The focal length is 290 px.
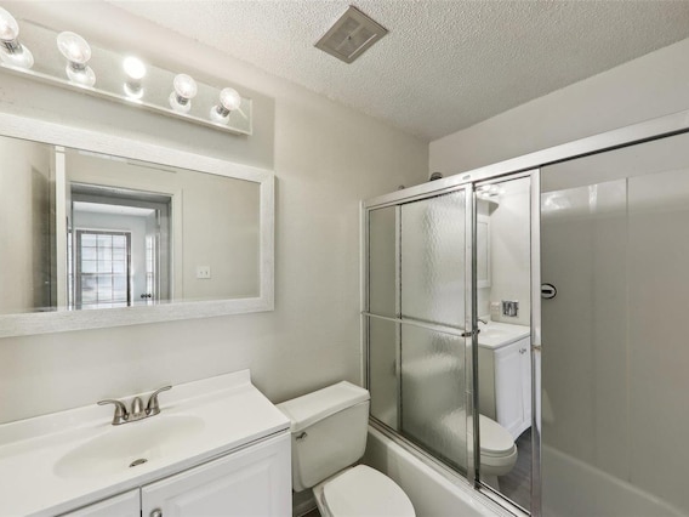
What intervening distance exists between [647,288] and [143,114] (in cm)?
251

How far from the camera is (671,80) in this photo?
127cm

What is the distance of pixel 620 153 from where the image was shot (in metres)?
1.52

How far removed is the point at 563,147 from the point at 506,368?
3.17 ft

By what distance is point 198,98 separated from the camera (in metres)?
1.28

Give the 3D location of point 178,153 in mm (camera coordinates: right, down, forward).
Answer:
(-707, -449, 1233)

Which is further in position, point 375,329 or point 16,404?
point 375,329

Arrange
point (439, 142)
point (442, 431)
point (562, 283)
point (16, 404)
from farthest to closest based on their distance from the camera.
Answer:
1. point (439, 142)
2. point (562, 283)
3. point (442, 431)
4. point (16, 404)

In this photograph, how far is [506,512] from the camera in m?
1.17

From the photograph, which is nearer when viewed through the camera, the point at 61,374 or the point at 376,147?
the point at 61,374

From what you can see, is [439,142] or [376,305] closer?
[376,305]

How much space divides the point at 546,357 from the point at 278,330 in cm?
166

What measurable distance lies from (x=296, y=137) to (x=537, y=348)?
1507mm

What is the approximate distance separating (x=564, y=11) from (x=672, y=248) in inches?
47.3

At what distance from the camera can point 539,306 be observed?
1.11 meters

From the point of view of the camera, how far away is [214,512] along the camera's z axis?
2.96 ft

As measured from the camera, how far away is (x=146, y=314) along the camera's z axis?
1.15 metres

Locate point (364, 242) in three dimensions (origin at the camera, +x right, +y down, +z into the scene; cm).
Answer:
(13, -10, 183)

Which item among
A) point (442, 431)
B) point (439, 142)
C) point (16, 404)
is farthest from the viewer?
point (439, 142)

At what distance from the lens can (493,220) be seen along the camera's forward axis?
132cm

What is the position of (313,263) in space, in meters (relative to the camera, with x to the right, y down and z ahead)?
(-0.17, 0.03, 1.64)

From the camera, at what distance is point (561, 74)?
1.48 metres

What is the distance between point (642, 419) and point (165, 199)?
101 inches
